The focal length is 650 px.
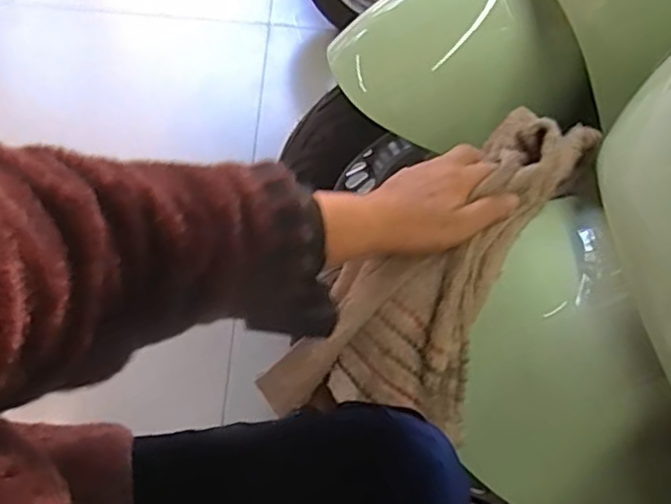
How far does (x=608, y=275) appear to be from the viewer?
50.2 centimetres

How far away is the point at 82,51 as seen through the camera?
140.6 cm

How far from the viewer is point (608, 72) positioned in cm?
69.1

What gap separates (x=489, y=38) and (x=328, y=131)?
21.8cm

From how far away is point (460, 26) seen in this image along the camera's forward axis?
73.9 cm

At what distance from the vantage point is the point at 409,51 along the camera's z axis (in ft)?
2.444

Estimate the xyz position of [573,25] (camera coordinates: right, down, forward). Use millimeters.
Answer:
(263, -251, 722)

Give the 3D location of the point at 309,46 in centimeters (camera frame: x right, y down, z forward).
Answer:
(-5.9, -47.0, 149.0)

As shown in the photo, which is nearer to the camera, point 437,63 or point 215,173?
point 215,173

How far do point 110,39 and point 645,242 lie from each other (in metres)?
1.269

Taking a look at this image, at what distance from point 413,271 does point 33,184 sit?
0.990 ft

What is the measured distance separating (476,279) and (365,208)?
108 mm

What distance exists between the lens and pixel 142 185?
0.361 meters

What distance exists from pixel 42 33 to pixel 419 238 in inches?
48.35

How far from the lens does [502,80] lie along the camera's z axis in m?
0.749

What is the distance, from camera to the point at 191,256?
374mm

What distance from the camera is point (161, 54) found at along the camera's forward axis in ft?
4.694

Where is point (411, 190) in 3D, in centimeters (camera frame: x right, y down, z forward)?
(5.8, -4.6, 49.5)

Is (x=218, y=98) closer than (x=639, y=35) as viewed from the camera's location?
No

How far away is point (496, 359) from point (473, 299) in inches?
2.61

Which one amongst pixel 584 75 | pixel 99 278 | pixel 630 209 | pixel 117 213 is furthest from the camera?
pixel 584 75

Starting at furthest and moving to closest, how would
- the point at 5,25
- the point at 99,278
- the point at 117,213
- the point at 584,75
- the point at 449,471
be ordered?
the point at 5,25 → the point at 584,75 → the point at 449,471 → the point at 117,213 → the point at 99,278

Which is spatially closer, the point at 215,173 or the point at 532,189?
the point at 215,173
